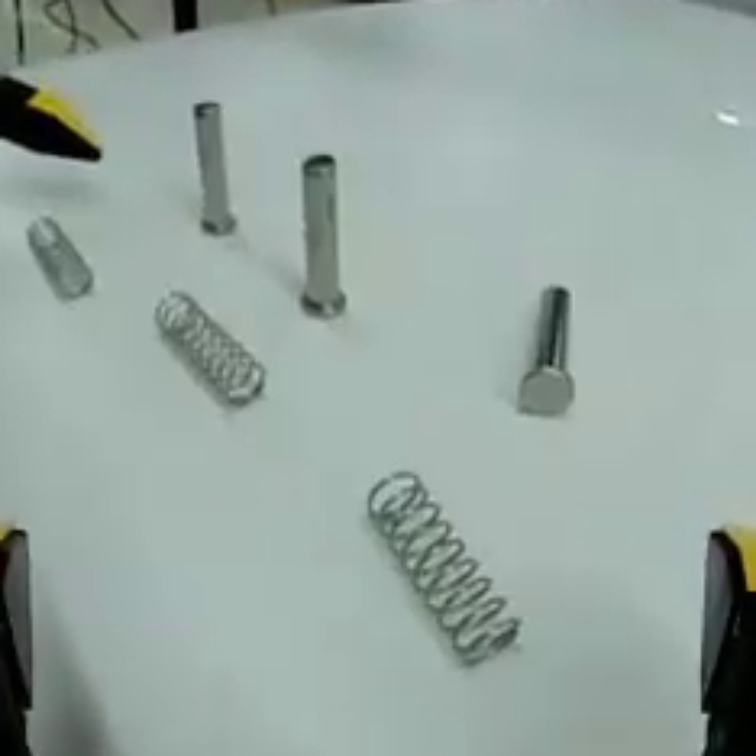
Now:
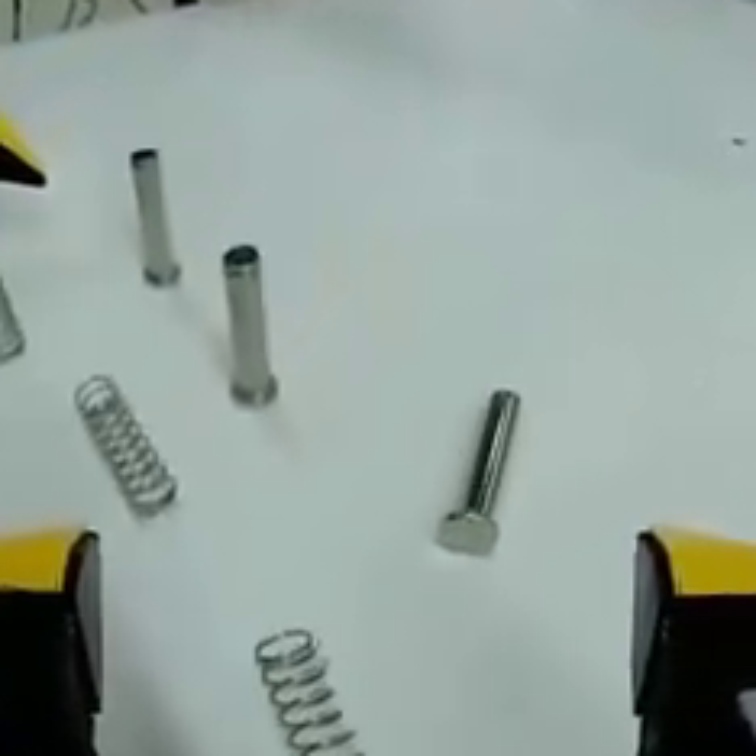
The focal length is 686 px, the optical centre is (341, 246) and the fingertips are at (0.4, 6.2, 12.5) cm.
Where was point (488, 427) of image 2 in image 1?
[551, 312]
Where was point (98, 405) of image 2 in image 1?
[178, 318]
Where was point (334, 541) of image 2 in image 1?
[420, 411]
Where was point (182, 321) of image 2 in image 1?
[244, 257]
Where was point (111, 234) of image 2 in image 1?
[163, 200]
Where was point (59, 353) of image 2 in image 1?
[124, 294]
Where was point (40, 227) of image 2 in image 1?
[92, 197]
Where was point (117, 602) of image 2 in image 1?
[216, 480]
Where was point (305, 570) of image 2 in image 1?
[398, 436]
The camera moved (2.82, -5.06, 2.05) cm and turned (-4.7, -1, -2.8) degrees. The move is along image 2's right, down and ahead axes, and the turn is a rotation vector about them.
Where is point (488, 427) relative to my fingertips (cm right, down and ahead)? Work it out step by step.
Match in image 1: (551, 312)
Lens distortion: small
Without the rotation = (551, 312) rotated by (4.7, 1, 2.8) degrees = (561, 266)
Shift in y = 266 - 427 = -161 px
Pixels from centre = 266 - 246 = 20 px
Depth = (focal length × move down - pixels from centre × move ahead) / shift = (686 × (-5.06) - 20 × 2.05) / (-161) = (-3471.16 - 41) / (-161) = -3512.16 / (-161) = 21.8 cm
Right of the camera ≈ 4.9 cm
Down from the camera ≈ 6.0 cm
From the fingertips = (right, down, depth) - fingertips = (4.9, 6.0, 21.8) - (0.4, 6.2, 12.5) = (4.5, -0.2, 9.3) cm
If I closed now, would that point be between the fingertips? no
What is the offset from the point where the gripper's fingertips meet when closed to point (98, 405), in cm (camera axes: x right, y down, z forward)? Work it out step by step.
Match in image 1: (178, 318)
Lens distortion: noticeable, but triangulation still works here
Without the rotation = (178, 318) rotated by (4.7, 1, 2.8) degrees = (189, 254)
Shift in y = 254 - 405 = -151 px
Pixels from centre = 254 - 246 = 8 px
Depth = (focal length × move down - pixels from centre × move ahead) / shift = (686 × (-5.06) - 8 × 2.05) / (-151) = (-3471.16 - 16.4) / (-151) = -3487.56 / (-151) = 23.1 cm
Right of the camera ≈ -8.7 cm
Down from the camera ≈ 5.7 cm
From the fingertips = (right, down, depth) - fingertips = (-8.7, 5.7, 23.1) - (0.4, 6.2, 12.5) = (-9.1, -0.5, 10.6) cm
If I closed now, would that point be between the fingertips? no
